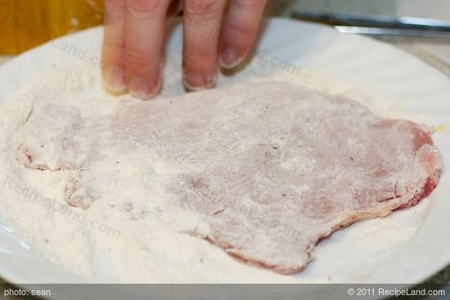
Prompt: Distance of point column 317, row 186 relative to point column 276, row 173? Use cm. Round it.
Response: 2 centimeters

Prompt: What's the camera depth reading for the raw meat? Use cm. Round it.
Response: 36 centimeters

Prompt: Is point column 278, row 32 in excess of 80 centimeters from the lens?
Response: nope

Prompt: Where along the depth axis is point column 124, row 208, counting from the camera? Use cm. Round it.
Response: 34 centimeters

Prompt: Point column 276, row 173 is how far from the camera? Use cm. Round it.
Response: 36 centimeters

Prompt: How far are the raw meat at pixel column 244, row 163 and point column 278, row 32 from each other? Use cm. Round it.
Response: 13 centimeters

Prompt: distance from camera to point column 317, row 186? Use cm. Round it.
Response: 36 centimeters

